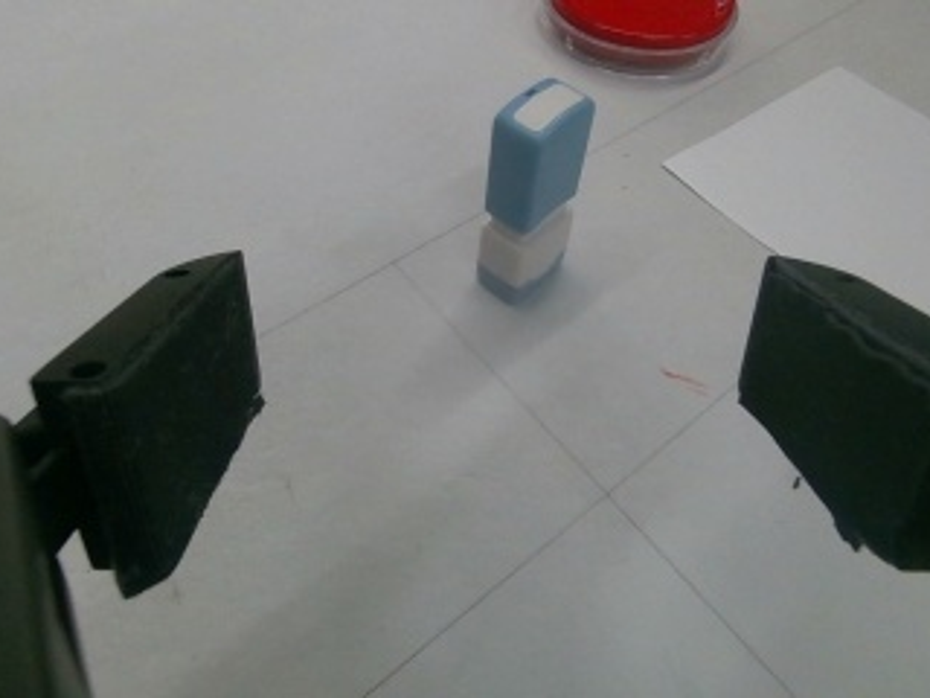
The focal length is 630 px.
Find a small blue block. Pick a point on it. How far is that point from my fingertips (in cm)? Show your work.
Where the fingertips would meet: pixel (487, 321), depth ≈ 10.8 cm
Small blue block: pixel (542, 123), depth ≈ 13.8 cm
Ahead = object depth - fingertip depth = 13.8 - 10.8 = 3.0 cm
Right of the fingertips ≈ 1.3 cm
Down from the fingertips ≈ -4.5 cm
Straight-line distance = √(ahead² + right² + down²) = √(3.0² + 1.3² + (-4.5)²) = 5.6 cm
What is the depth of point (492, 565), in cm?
14.7
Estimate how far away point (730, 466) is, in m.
0.161
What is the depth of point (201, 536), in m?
0.148
